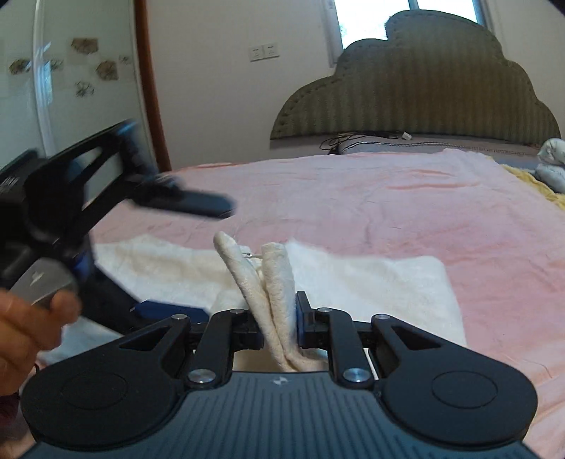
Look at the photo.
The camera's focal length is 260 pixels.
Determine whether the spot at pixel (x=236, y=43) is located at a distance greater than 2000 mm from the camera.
no
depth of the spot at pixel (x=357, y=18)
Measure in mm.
1062 mm
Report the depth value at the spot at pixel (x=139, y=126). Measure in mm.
1381 mm
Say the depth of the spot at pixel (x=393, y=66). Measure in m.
1.083 m
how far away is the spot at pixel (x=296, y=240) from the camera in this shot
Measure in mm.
322 mm
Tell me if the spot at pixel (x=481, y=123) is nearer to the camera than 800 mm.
no
